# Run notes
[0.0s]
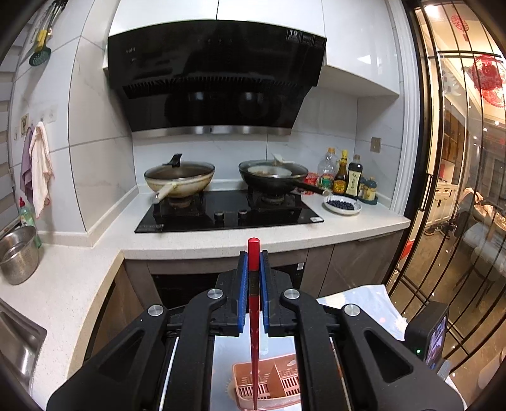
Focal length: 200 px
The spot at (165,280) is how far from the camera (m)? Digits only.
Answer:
0.631
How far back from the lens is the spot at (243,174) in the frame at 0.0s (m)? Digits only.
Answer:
0.836
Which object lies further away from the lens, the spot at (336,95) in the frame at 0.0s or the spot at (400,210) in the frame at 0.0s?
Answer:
spot at (336,95) in the frame at 0.0s
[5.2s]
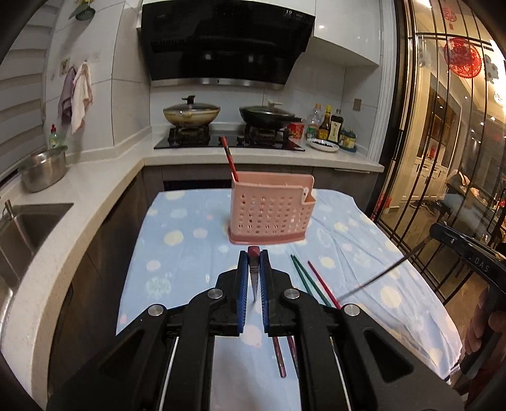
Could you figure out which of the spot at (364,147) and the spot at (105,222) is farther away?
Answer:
spot at (364,147)
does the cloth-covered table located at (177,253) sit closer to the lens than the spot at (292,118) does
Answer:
Yes.
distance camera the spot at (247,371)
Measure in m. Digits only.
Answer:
0.196
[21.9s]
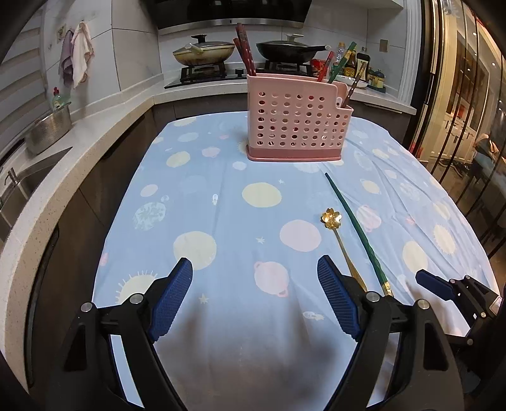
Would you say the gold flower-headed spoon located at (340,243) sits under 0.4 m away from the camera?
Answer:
Yes.
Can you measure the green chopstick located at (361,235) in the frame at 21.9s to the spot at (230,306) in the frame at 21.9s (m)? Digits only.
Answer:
0.178
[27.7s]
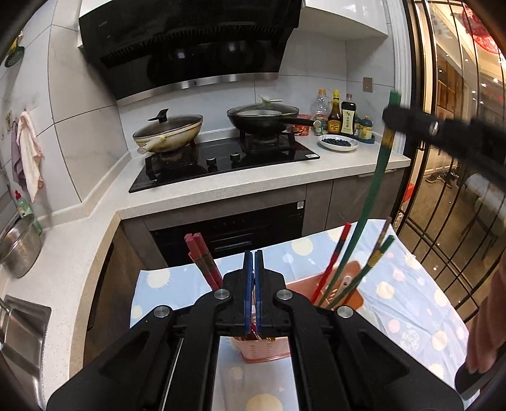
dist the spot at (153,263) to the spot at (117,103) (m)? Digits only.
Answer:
0.848
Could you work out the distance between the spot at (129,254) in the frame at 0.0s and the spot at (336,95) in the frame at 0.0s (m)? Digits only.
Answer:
1.408
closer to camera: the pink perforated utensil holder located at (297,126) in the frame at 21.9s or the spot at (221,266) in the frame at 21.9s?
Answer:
spot at (221,266) in the frame at 21.9s
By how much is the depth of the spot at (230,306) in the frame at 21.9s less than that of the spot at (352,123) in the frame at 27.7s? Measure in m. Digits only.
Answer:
0.726
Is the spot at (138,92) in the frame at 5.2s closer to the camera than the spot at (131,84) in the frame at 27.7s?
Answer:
No.
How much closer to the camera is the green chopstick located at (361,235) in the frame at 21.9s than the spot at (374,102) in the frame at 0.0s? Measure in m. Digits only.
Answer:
0.724
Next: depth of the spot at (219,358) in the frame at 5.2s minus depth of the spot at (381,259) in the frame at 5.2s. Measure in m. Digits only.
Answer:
-0.205
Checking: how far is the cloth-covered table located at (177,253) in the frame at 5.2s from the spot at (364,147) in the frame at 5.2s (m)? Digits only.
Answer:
1.300
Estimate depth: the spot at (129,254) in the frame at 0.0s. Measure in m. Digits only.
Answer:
0.541
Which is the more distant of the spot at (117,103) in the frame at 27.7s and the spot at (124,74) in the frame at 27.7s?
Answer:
spot at (117,103) in the frame at 27.7s
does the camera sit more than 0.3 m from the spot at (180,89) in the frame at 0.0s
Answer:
Yes.
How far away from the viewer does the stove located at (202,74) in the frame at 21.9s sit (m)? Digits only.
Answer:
0.782
